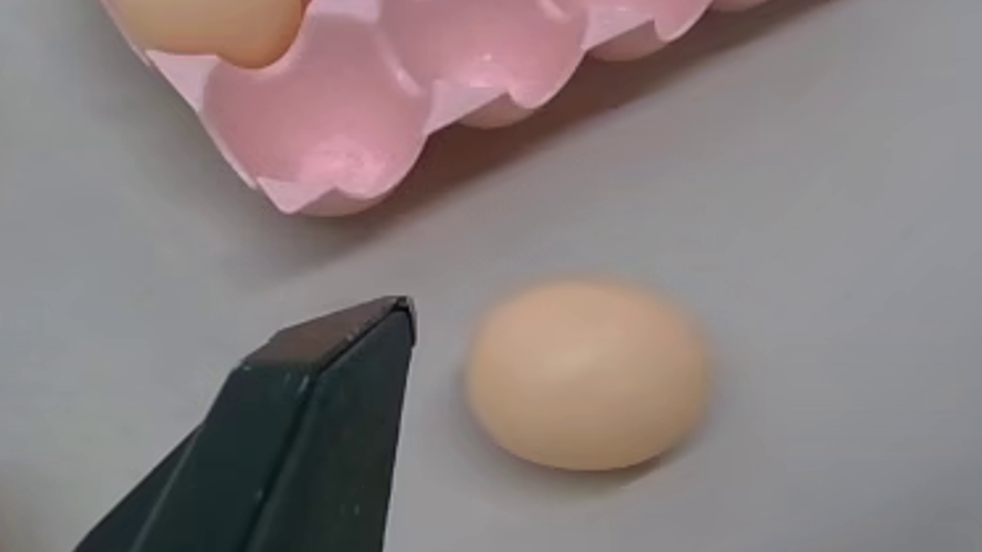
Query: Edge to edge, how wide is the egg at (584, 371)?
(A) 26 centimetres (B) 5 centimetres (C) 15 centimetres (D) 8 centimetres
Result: (B) 5 centimetres
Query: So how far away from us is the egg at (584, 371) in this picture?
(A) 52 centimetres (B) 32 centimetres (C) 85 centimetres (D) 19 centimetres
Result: (D) 19 centimetres
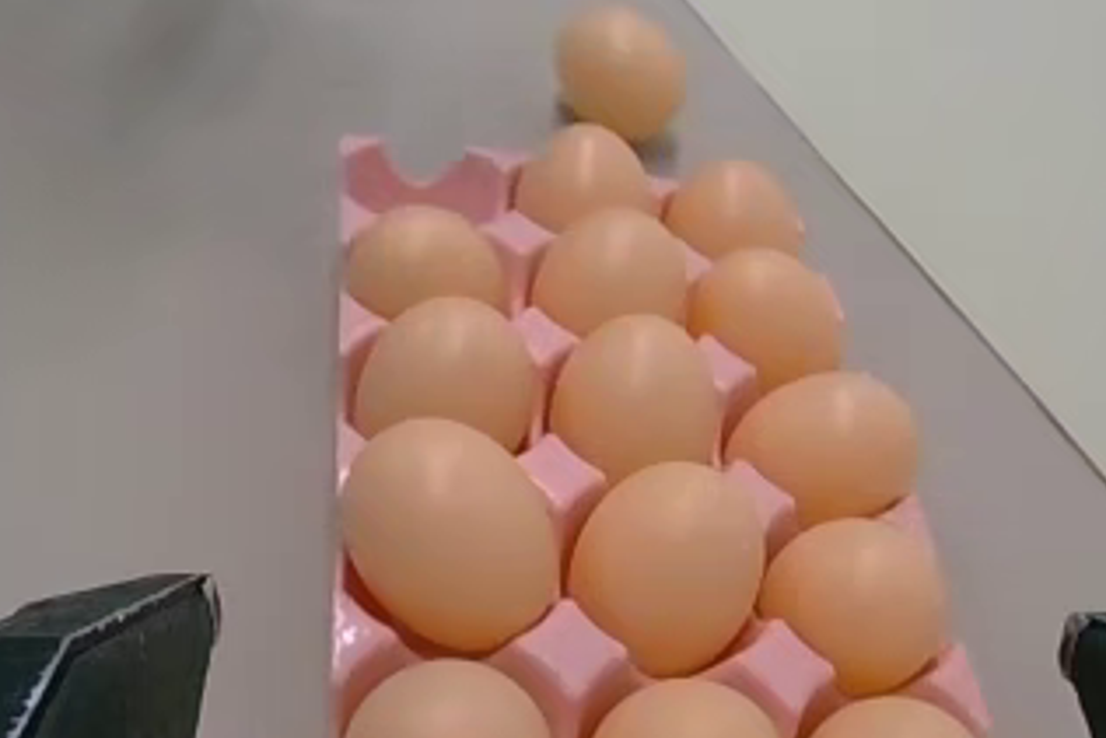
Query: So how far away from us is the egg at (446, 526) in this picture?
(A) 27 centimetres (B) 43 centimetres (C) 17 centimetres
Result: (A) 27 centimetres
